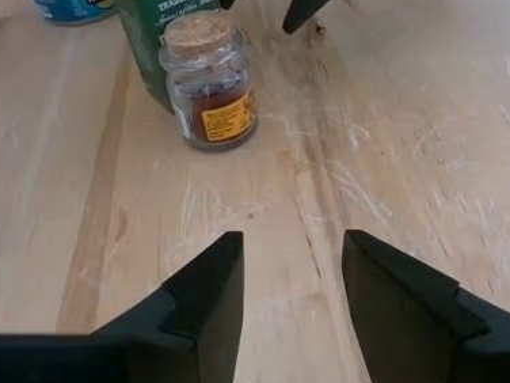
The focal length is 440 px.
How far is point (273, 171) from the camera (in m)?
0.209
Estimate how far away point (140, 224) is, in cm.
19.8
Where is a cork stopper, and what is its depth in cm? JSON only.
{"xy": [200, 31], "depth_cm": 19.4}
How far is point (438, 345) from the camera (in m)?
0.062
